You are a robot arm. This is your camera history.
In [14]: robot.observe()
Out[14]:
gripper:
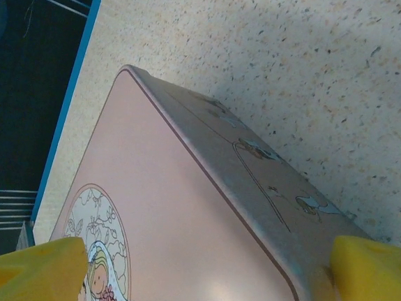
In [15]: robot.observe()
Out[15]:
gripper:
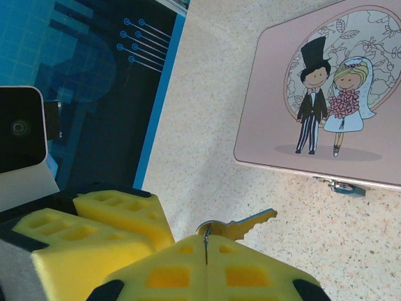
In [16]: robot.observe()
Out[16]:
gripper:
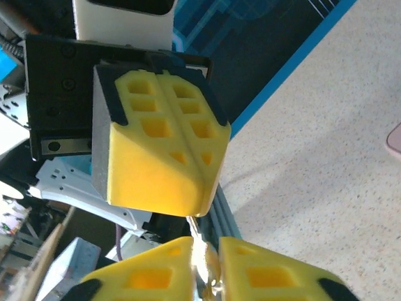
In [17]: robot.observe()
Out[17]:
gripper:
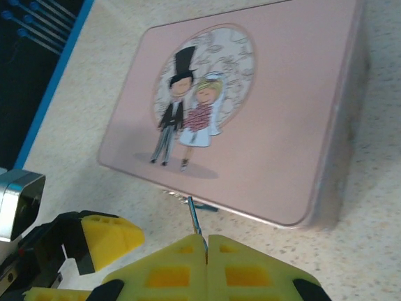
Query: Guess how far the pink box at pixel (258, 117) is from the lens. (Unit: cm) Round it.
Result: 20
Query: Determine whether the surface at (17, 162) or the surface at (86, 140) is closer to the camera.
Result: surface at (86, 140)
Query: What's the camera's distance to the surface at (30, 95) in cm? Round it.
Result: 69
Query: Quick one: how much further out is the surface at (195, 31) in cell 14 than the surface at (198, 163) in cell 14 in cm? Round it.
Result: 15
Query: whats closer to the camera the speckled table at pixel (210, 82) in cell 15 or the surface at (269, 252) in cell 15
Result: surface at (269, 252) in cell 15
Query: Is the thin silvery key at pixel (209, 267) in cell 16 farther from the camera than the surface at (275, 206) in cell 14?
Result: No.
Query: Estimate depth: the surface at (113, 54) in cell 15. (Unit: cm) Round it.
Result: 73
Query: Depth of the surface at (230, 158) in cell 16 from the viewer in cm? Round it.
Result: 68
